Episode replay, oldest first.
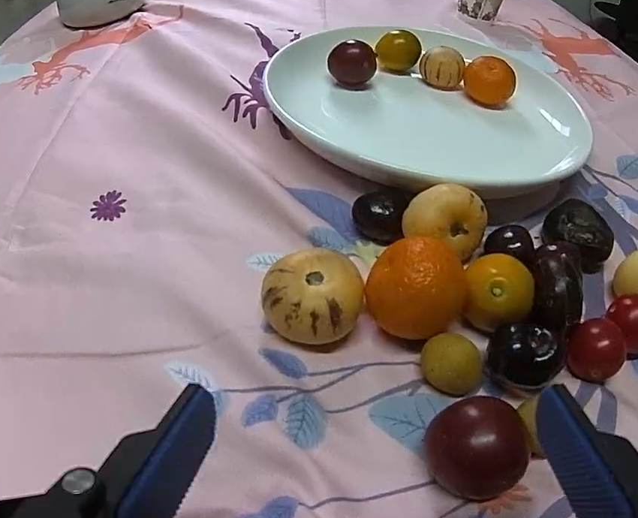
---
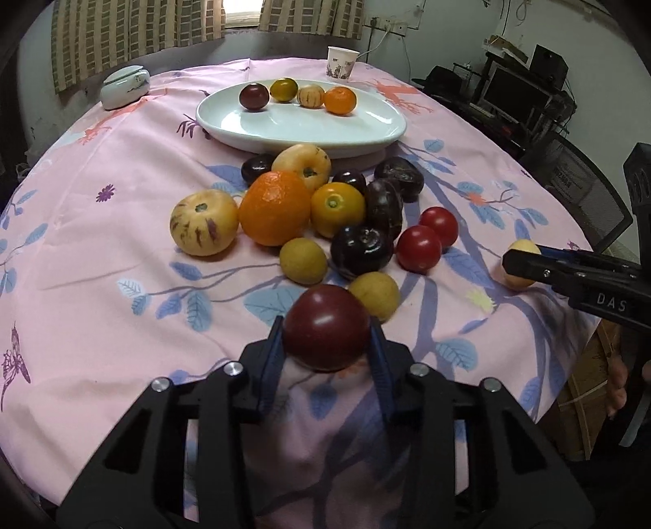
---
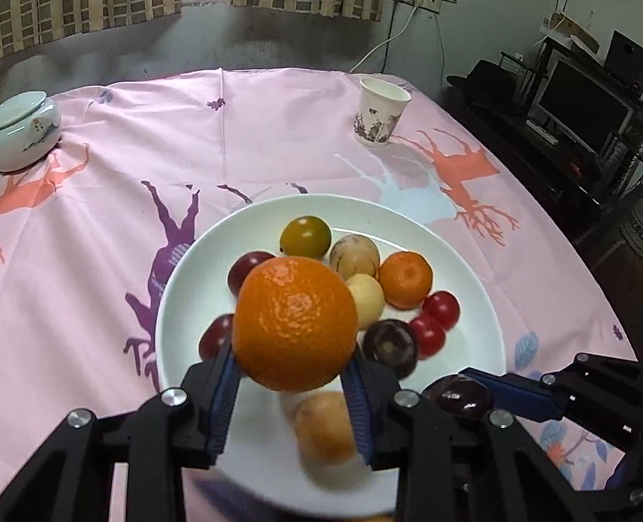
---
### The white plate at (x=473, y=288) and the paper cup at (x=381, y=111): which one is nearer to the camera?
white plate

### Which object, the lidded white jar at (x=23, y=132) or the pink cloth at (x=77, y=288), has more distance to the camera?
lidded white jar

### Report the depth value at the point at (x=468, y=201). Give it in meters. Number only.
0.378

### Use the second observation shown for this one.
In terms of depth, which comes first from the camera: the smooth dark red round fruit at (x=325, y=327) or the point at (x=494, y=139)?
smooth dark red round fruit at (x=325, y=327)

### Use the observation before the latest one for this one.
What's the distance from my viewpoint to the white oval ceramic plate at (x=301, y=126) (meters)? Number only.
0.269

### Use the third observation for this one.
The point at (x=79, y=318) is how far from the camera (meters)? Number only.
0.200

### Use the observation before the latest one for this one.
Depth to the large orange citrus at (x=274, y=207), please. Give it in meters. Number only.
0.134

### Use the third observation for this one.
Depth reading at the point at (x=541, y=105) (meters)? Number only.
1.116

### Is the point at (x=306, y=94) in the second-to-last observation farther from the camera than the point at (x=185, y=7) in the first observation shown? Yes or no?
no

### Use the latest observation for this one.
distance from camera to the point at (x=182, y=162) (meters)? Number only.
0.345

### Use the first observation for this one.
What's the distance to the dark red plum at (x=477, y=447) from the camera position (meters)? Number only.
0.143

